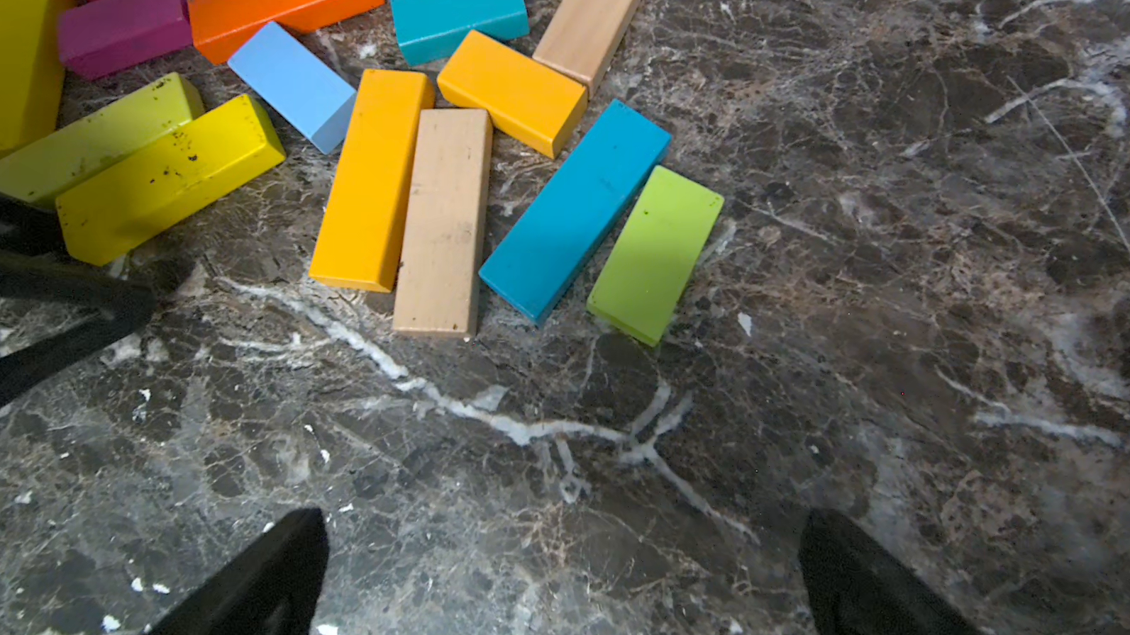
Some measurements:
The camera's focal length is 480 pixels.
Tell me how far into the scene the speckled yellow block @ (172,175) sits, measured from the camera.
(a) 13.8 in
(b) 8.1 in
(b)
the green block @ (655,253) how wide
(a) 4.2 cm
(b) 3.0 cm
(b)
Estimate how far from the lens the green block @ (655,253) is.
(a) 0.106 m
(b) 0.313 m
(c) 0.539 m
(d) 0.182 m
(d)
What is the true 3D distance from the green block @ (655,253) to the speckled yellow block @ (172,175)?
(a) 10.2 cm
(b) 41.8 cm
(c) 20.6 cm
(c)
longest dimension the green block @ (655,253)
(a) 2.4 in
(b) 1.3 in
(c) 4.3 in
(a)
